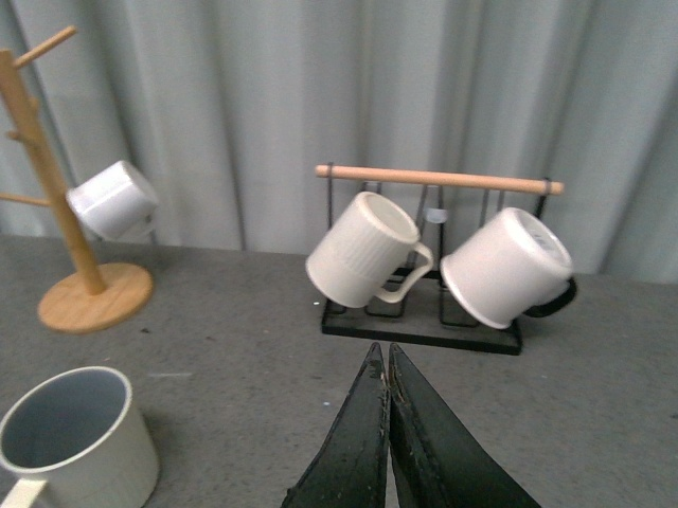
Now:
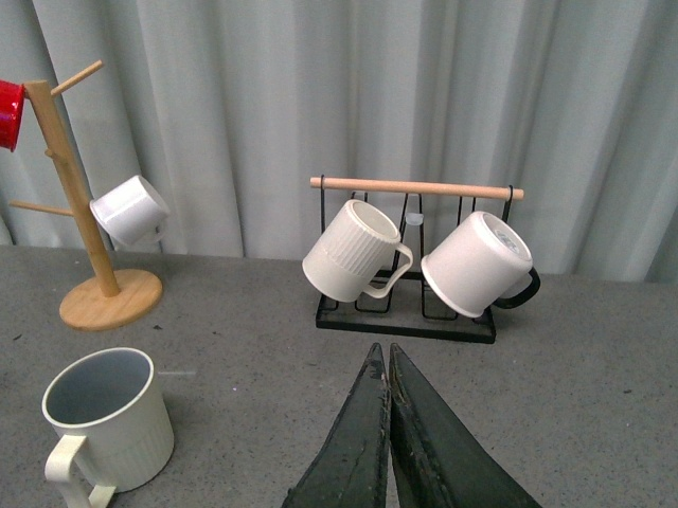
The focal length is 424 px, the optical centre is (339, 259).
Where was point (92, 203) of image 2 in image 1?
[70, 192]
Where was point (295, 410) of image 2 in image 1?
[296, 432]
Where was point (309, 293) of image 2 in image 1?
[314, 293]
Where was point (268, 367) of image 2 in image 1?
[267, 380]
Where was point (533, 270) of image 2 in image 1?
[572, 277]
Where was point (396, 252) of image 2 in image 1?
[413, 252]
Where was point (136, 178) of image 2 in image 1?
[119, 164]
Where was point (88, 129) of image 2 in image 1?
[68, 107]
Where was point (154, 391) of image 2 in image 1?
[131, 419]
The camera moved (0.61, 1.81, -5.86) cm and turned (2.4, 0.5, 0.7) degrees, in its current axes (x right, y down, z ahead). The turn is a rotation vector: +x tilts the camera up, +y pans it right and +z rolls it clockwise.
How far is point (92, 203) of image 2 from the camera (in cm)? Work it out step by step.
Match in image 1: (70, 192)
Lens distortion: small
Without the rotation = (70, 192) rotated by (-2.4, -0.5, -0.7) degrees = (66, 213)
Parallax in x = 66 - 92 = -26 px
Pixels from centre = 66 - 339 = -273 px
Depth = (focal length * move right - pixels from centre * move ahead) / parallax = (424 * 0.61 - (-273) * (-5.86)) / (-26) = (258.64 - 1599.78) / (-26) = -1341.14 / (-26) = 51.6 cm
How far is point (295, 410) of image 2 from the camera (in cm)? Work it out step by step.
Match in image 1: (296, 432)
Lens distortion: small
Without the rotation = (296, 432) rotated by (-2.4, -0.5, -0.7) degrees = (294, 454)
Parallax in y = 454 - 410 = 44 px
Pixels from centre = 454 - 259 = 195 px
Depth = (focal length * move down - pixels from centre * move ahead) / parallax = (424 * 1.81 - 195 * (-5.86)) / 44 = (767.44 - (-1142.7)) / 44 = 1910.14 / 44 = 43.4 cm
